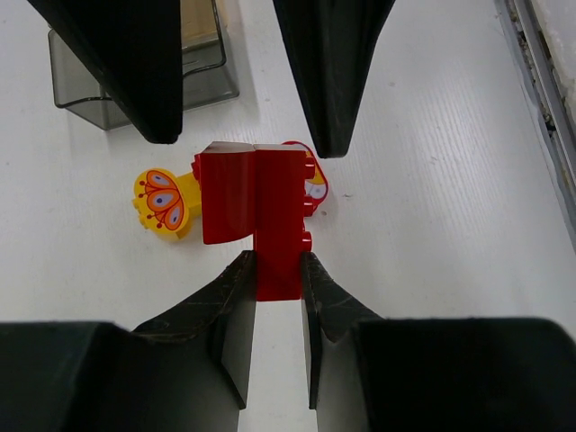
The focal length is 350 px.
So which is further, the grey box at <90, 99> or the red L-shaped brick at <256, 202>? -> the grey box
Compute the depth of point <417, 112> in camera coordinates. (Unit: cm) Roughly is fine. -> 34 centimeters
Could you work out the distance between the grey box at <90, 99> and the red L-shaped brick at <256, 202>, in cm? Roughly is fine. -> 26 centimeters
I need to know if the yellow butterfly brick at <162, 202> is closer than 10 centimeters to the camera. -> no
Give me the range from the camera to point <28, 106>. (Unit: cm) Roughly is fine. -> 38 centimeters
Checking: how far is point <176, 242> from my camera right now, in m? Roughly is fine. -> 0.34 meters
